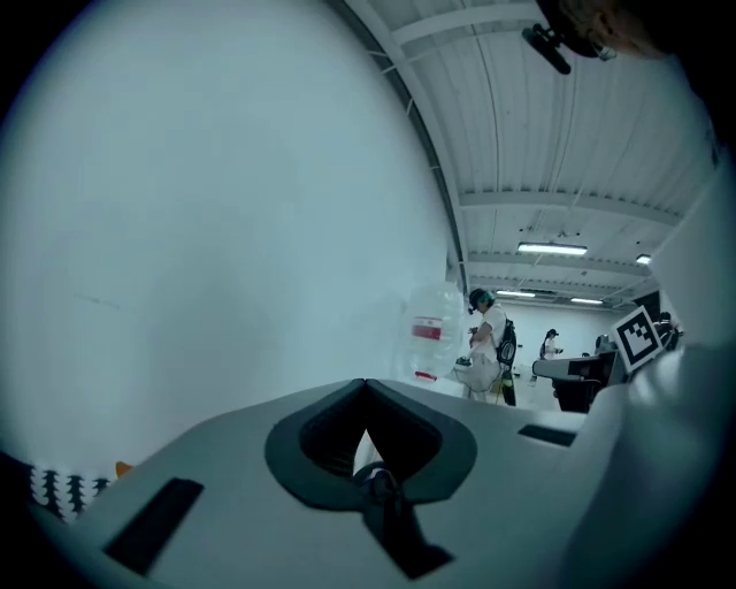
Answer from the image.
Question: Range to the point at column 424, row 246?
Answer: about 1350 millimetres

Question: is the point at column 388, row 316 more distant from the lens than the point at column 219, row 341
Answer: yes

Question: If I'm looking through this camera, how far away is the point at column 296, row 299?
Answer: about 445 millimetres

Question: Checking: how far is the point at column 409, row 357 from my camera right now?
Answer: about 839 millimetres

Question: What is the Euclidean distance between the point at column 219, row 341 and the point at column 296, row 299?
Answer: about 211 millimetres

Question: How far do you reckon the point at column 449, row 357 is from the point at column 388, row 316?
Answer: about 359 millimetres

